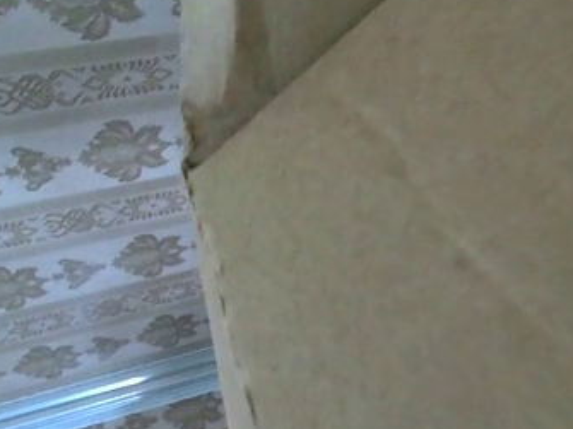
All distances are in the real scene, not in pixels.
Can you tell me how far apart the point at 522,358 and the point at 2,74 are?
1.618 ft

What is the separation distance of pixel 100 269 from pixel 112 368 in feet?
0.629

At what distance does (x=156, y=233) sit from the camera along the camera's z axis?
25.91 inches

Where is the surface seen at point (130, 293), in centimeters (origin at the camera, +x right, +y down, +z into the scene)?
(-16.2, 8.4, 71.5)

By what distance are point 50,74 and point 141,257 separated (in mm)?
227

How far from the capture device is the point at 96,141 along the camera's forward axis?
557mm

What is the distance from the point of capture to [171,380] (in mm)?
826

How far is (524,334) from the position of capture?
63 millimetres

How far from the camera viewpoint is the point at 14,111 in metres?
0.516

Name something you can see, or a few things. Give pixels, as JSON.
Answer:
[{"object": "upright box wall", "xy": [519, 221]}]

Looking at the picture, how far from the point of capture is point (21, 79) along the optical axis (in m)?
0.499

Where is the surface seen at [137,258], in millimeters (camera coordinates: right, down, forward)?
(-146, 45, 679)

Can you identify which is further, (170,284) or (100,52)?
(170,284)

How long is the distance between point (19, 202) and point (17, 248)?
5.9cm

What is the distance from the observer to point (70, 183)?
582mm

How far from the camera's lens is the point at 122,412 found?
0.812m

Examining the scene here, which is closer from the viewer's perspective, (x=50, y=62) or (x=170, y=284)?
(x=50, y=62)

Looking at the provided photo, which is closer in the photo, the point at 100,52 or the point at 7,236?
the point at 100,52
